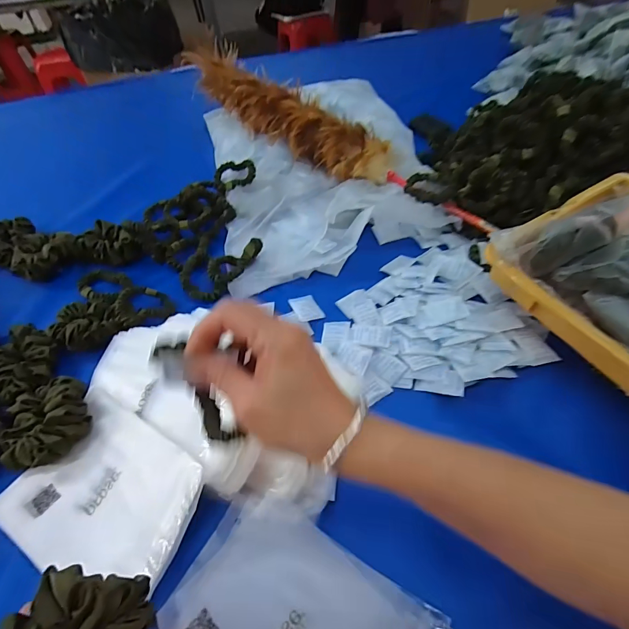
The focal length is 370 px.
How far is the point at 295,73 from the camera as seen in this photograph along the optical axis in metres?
1.00

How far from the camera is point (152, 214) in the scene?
636 mm

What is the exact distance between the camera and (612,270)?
36.9cm

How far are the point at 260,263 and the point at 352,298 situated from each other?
0.475 feet

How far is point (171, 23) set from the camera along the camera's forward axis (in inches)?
80.94

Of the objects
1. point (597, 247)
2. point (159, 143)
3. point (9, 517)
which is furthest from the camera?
point (159, 143)

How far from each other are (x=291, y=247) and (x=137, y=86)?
3.856 feet

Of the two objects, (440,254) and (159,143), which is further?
(159,143)

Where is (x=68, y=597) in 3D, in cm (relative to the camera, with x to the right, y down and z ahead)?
(-15.4, 17.8, 22.9)

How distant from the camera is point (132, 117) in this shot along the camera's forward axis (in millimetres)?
1321

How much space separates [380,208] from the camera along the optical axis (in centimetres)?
58.1

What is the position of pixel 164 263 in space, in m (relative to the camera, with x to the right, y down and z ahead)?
(-0.228, -0.077, 0.555)

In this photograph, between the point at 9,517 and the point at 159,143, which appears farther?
the point at 159,143

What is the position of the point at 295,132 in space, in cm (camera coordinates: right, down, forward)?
(-3.4, -31.8, 63.7)

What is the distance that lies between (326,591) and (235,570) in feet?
0.25

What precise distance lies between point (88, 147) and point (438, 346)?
58.47 inches

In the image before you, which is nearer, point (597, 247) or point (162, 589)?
point (162, 589)

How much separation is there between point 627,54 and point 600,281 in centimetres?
66.6

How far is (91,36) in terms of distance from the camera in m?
1.84

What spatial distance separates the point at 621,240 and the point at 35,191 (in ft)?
5.53

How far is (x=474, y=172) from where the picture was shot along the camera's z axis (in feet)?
1.67

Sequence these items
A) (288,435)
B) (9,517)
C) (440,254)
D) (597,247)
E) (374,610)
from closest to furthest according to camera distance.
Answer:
(288,435)
(374,610)
(9,517)
(597,247)
(440,254)

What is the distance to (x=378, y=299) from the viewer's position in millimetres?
471
